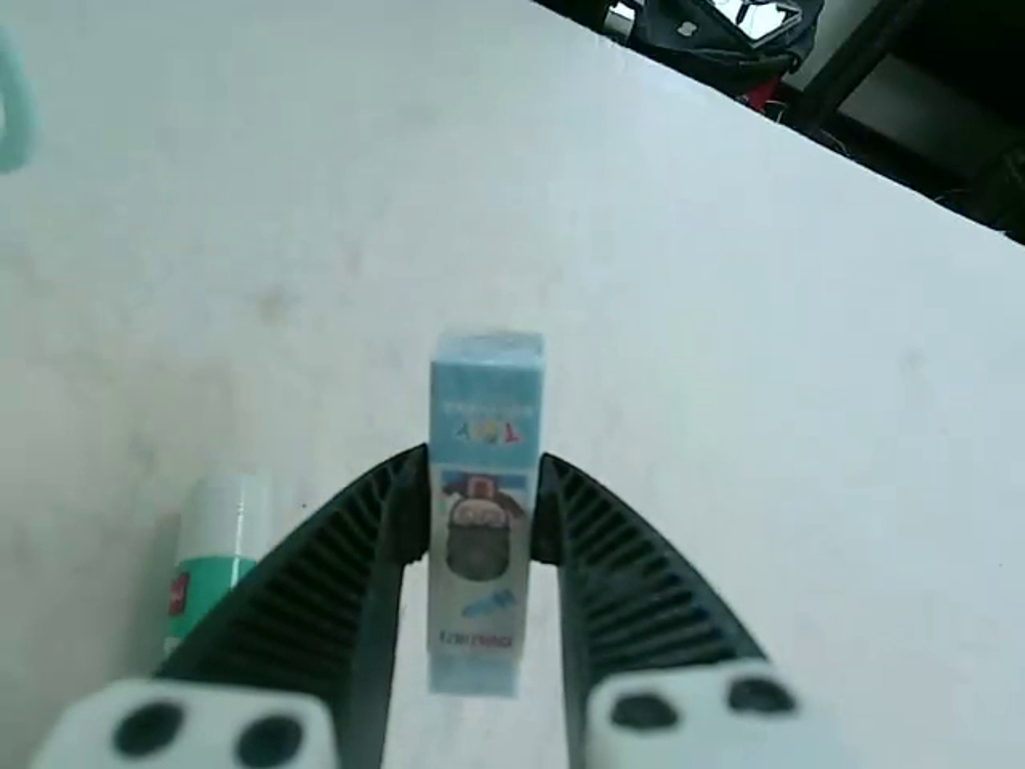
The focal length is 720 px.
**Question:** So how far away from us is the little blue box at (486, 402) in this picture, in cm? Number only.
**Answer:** 12.3

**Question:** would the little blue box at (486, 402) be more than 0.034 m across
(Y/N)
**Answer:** N.

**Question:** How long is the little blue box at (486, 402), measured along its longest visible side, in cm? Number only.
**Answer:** 7.0

